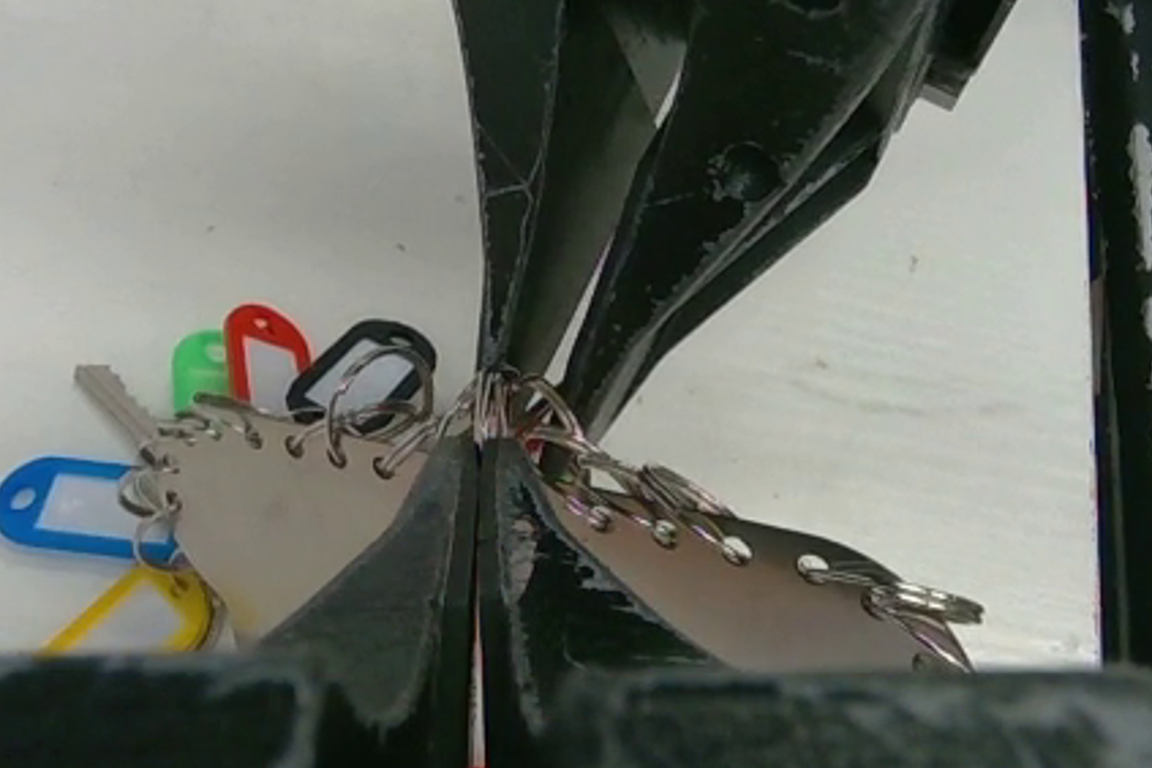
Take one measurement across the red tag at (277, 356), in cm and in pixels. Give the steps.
True size ≈ 2.1 cm
Opposite edges: (227, 356), (311, 356)
Size in pixels = 311 − 227 = 84 px
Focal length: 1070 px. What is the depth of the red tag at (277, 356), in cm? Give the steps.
Distance from the camera = focal length × true size / size in pixels = 1070 × 2.1 / 84 = 26.8 cm
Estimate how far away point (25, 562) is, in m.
0.23
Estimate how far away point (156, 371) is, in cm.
25.6
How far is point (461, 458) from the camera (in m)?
0.13
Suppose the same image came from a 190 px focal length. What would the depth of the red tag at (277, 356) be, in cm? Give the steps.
Distance from the camera = focal length × true size / size in pixels = 190 × 2.1 / 84 = 4.8 cm
